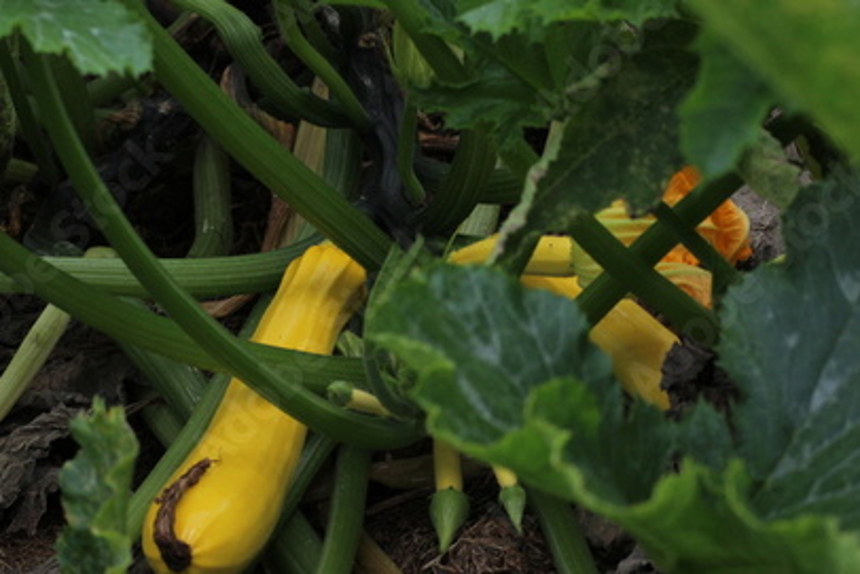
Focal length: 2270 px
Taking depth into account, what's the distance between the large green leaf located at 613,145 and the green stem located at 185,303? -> Approximately 241 mm.
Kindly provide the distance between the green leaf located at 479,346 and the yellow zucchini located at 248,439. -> Approximately 357 mm.
